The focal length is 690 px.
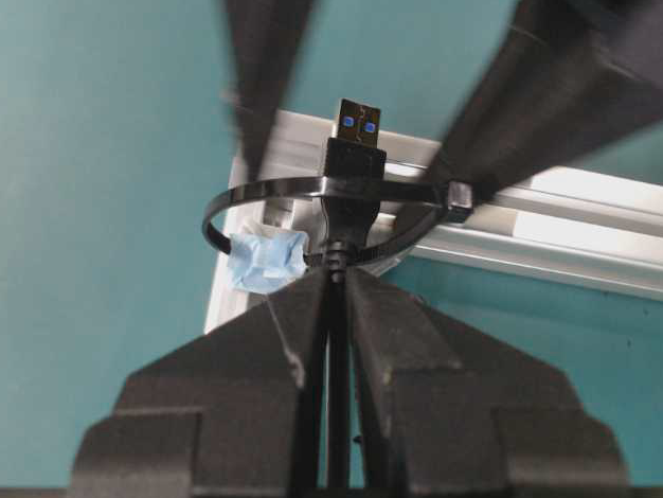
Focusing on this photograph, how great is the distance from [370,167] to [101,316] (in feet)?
0.291

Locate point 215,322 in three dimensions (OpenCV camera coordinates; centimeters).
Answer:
(-2.9, 1.8, 17.2)

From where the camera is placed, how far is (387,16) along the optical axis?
247 mm

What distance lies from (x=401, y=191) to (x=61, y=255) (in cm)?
10.7

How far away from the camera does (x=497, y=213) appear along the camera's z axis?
0.189m

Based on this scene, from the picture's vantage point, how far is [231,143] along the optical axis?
220 mm

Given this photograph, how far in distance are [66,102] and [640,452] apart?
20.5 cm

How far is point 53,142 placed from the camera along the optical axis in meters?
0.211

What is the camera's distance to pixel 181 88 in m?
0.225

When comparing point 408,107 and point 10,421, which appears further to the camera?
point 408,107

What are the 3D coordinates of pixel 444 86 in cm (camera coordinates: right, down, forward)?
(3.9, -5.6, 24.0)

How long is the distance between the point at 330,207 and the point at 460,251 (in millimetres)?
51

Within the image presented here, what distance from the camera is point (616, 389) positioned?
0.208 m

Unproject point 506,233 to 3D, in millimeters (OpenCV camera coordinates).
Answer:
(48, -4, 188)

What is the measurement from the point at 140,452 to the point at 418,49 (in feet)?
0.671

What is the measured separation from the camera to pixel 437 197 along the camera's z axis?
0.490 feet

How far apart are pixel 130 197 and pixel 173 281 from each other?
0.098 feet

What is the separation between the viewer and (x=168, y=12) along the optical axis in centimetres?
23.5

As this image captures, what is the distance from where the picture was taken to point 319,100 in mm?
230

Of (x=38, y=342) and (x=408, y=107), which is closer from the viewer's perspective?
(x=38, y=342)
